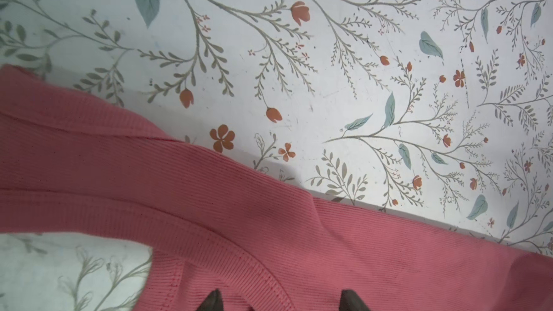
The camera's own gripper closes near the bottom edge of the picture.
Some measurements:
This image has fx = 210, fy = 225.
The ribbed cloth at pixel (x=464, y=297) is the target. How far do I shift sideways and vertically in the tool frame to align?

17.8 cm right, then 9.9 cm down.

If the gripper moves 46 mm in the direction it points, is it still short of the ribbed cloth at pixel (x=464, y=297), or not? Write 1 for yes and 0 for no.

1

